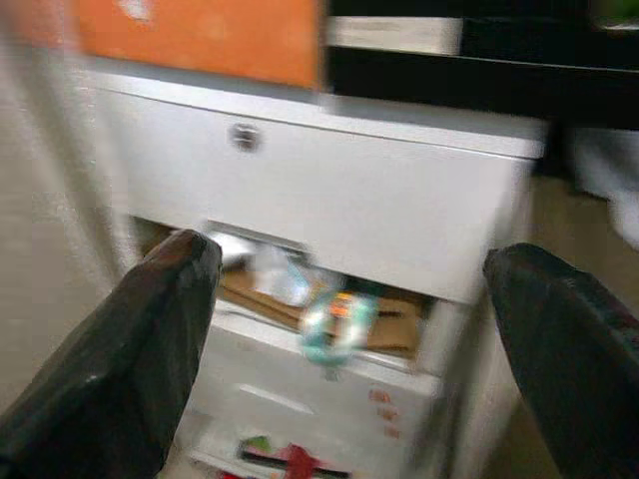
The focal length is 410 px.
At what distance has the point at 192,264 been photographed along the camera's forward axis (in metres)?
0.08

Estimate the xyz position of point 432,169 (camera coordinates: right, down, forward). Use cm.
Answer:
(8.5, -5.1, 30.1)

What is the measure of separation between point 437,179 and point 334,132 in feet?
0.28

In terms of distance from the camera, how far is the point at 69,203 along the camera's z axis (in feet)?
1.21

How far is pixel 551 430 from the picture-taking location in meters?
0.07

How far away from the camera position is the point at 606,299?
0.07m

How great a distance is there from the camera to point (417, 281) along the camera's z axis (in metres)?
0.37

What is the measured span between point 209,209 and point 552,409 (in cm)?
36.0

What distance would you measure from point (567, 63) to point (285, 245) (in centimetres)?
26.9

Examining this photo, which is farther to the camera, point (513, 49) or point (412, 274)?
point (412, 274)

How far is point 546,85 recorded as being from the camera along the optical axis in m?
0.23

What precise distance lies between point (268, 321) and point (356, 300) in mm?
120

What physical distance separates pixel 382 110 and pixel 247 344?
341mm

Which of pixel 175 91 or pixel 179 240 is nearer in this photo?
pixel 179 240

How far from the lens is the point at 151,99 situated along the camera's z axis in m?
0.33

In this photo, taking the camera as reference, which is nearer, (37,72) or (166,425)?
(166,425)

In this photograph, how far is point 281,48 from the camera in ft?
0.91

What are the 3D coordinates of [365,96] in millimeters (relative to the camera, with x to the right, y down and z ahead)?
(32, -96, 275)

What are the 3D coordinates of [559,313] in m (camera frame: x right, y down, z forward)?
(0.043, 0.013, 0.072)

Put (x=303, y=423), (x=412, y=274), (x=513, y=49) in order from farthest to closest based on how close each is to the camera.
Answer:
(x=303, y=423) → (x=412, y=274) → (x=513, y=49)

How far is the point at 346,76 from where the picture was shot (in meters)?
0.27

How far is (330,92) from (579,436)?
255 mm

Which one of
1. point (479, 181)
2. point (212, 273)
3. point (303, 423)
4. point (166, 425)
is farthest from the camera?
point (303, 423)
